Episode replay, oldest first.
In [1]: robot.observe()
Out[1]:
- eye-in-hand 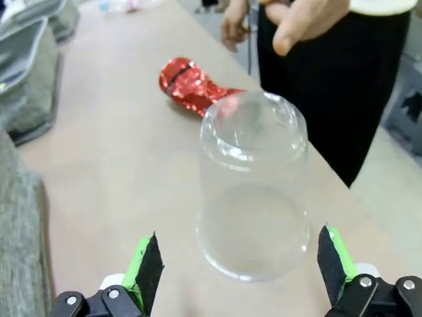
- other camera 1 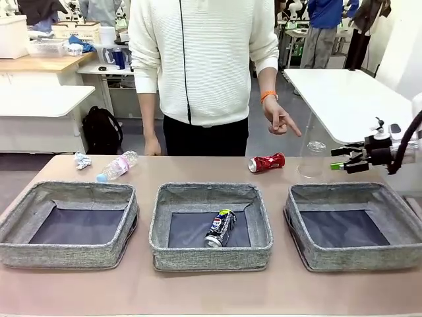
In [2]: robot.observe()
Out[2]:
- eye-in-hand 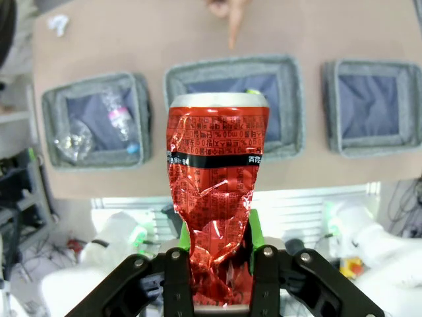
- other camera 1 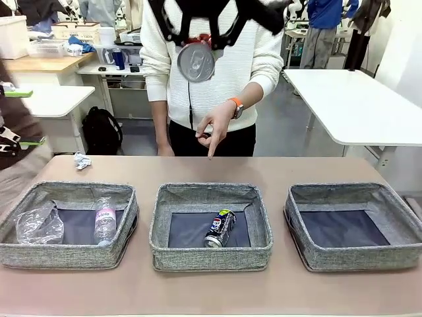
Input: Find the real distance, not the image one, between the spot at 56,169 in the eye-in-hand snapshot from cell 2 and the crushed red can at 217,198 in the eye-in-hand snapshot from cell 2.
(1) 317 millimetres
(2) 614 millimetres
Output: (2)
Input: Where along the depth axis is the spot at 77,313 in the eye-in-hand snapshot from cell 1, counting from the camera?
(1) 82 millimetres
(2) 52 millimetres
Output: (1)
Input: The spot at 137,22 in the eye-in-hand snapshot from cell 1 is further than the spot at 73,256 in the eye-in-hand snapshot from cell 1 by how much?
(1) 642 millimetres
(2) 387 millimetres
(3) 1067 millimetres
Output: (2)
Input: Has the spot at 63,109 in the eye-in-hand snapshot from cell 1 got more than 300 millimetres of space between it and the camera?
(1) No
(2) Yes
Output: (2)
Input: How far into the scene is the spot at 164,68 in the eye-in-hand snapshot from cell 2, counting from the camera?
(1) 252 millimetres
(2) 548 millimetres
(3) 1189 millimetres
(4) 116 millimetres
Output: (2)
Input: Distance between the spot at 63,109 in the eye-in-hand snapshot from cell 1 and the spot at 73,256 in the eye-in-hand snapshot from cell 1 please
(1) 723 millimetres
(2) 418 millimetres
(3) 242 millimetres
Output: (3)
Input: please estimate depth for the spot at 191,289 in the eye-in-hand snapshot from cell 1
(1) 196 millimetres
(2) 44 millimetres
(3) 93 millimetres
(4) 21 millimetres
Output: (1)
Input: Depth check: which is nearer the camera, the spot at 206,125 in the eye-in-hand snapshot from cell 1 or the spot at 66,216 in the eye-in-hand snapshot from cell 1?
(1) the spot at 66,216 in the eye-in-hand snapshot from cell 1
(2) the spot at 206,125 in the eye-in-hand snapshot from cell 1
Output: (2)
